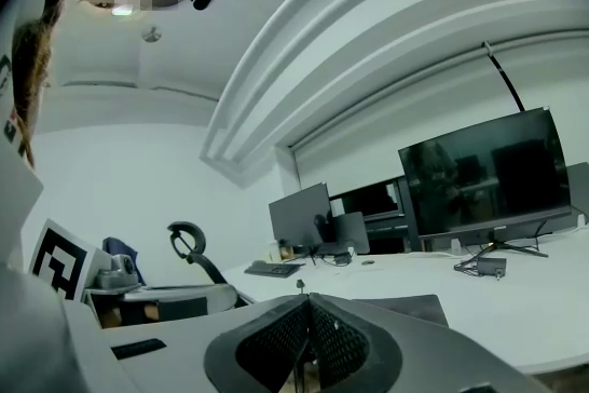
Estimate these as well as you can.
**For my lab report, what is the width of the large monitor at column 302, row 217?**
approx. 0.36 meters

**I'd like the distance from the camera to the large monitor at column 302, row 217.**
approx. 1.03 meters

